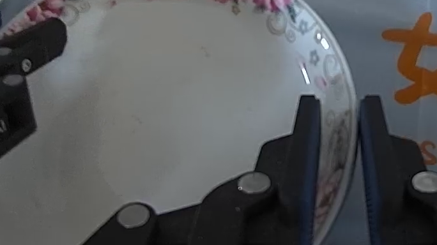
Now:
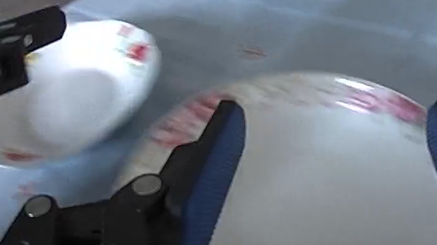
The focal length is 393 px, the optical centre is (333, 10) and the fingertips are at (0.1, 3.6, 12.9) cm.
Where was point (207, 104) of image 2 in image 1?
[49, 7]
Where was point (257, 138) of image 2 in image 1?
[100, 40]
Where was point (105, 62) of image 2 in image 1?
out of view
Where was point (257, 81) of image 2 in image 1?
out of view
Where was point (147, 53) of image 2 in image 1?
out of view
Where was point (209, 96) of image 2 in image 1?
out of view
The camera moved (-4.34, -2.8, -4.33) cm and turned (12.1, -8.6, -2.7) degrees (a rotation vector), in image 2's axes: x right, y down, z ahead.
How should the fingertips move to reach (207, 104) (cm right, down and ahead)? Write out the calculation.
Same point in image 1: (49, 7)
Lens distortion: too large to triangulate
Depth: about 22.0 cm
Right of the camera: about -7.5 cm
Down from the camera: about 5.6 cm
From the fingertips = (right, down, depth) - fingertips = (-7.5, 5.6, 22.0) - (0.1, 3.6, 12.9) = (-7.6, 2.0, 9.1) cm
Between the fingers? no
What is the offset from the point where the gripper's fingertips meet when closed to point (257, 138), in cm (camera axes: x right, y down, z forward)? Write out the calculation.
Same point in image 1: (100, 40)
Lens distortion: too large to triangulate
Depth: about 22.9 cm
Right of the camera: about -4.7 cm
Down from the camera: about 7.9 cm
From the fingertips = (right, down, depth) - fingertips = (-4.7, 7.9, 22.9) - (0.1, 3.6, 12.9) = (-4.8, 4.3, 10.0) cm
Between the fingers? no
